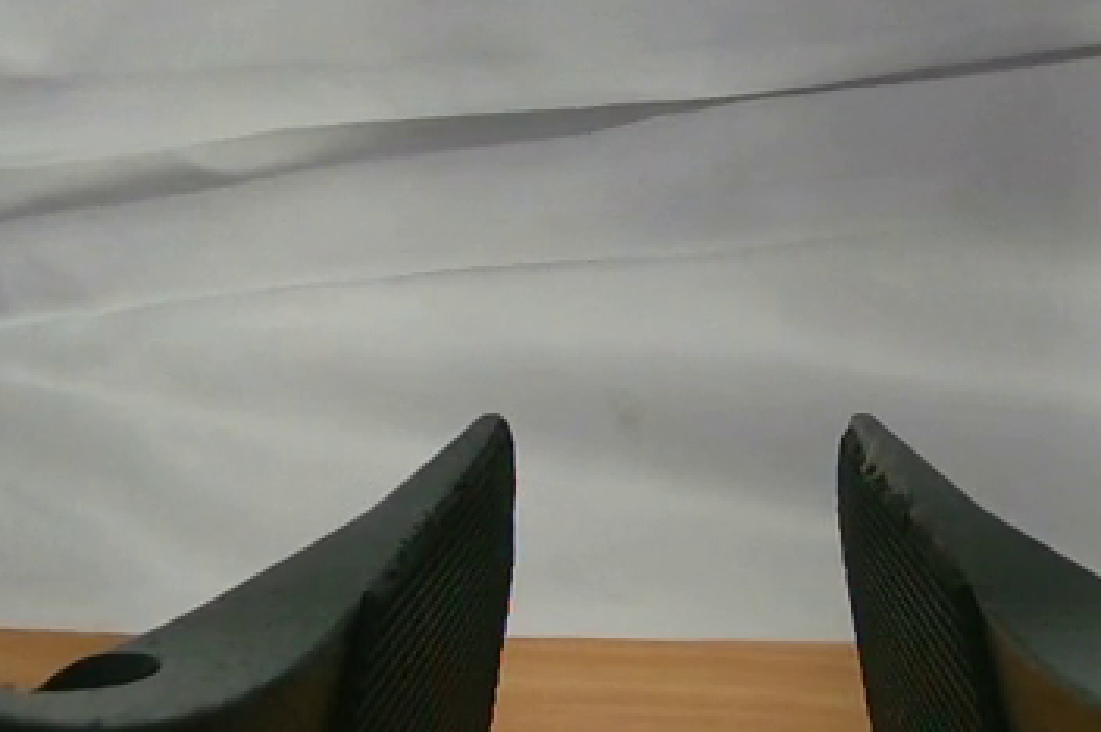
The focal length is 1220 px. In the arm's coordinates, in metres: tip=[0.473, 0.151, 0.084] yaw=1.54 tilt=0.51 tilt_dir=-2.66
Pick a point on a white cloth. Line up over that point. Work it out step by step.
White cloth: pixel (677, 4)
Going straight down, the gripper lands at: (780, 256)
Gap right in the picture ≈ -0.016 m
Gap up in the picture ≈ 0.042 m
Picture right, in the arm's axes = (cos(yaw), sin(yaw)) = (cos(1.54), sin(1.54)) = (0.031, 1.000)
Picture up, in the arm's axes = (-sin(yaw), cos(yaw)) = (-1.000, 0.031)
Move = gap right × picture right + gap up × picture up = -0.016 × (0.031, 1.000) + 0.042 × (-1.000, 0.031) = (-0.042, -0.015) m
Target = tip + move = (0.473, 0.151) + (-0.042, -0.015) = (0.431, 0.136) m
Length of the move = √((-0.042)² + (-0.015)²) = 0.045 m
Lined up before moving (within 0.02 m)? 0.045 ≥ 0.02, so no
